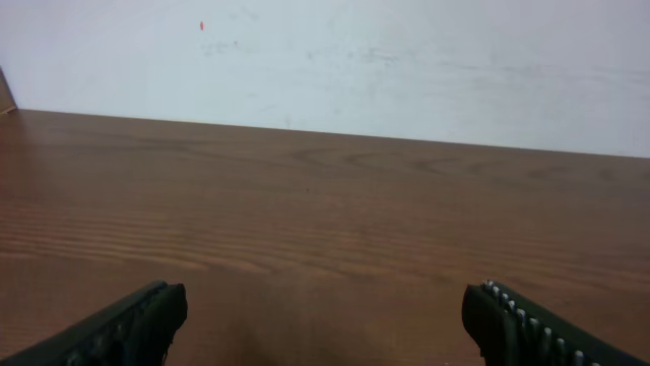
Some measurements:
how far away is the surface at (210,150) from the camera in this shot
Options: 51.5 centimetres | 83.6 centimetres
51.5 centimetres
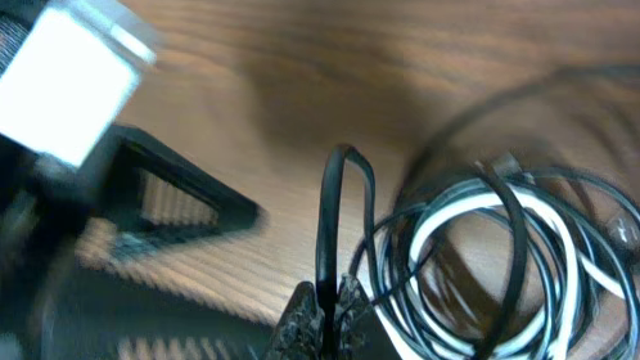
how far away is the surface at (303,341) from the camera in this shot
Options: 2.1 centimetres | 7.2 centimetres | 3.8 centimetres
7.2 centimetres
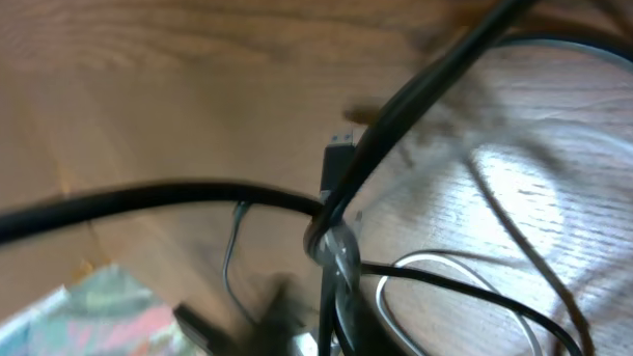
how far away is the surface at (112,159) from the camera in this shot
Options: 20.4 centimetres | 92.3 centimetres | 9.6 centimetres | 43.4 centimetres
43.4 centimetres
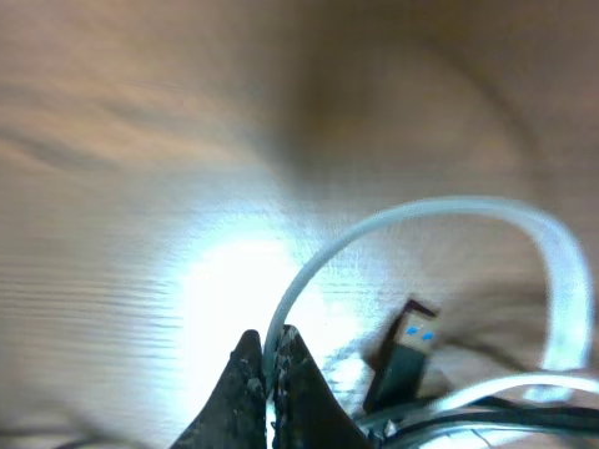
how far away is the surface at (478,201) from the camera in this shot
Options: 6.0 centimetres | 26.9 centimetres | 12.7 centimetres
12.7 centimetres
